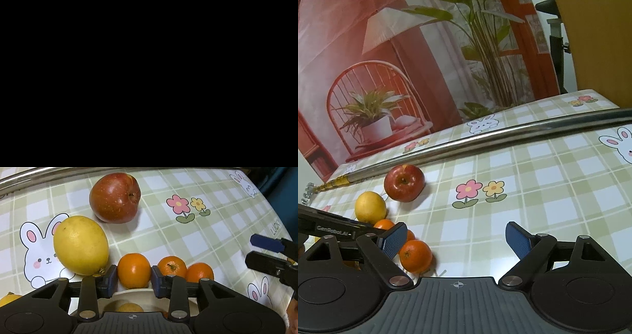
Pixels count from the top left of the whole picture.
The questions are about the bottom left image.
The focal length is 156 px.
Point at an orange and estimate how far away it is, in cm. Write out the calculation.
Location: (134, 268)
Opposite edges: (133, 252), (135, 288)
Span in pixels = √((135 − 133)² + (288 − 252)²) = 36 px
Real span ≈ 3.4 cm
Depth = focal length × real span ÷ span in pixels = 156 × 3.4 ÷ 36 = 14.7 cm
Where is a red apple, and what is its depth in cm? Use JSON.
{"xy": [115, 198], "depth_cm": 15.8}
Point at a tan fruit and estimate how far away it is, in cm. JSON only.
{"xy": [130, 307], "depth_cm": 12.6}
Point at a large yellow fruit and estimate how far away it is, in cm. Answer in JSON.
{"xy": [81, 245], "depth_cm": 12.4}
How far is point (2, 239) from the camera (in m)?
0.15
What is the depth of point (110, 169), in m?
0.25
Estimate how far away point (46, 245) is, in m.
0.16
